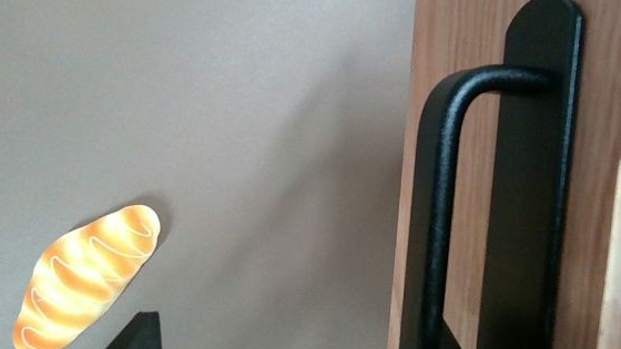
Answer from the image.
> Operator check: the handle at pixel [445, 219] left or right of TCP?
right
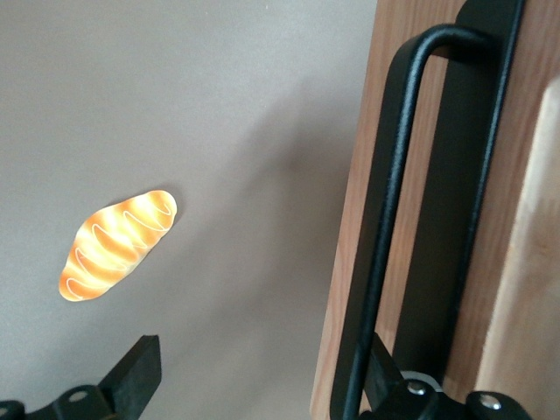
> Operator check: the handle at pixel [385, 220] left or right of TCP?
right
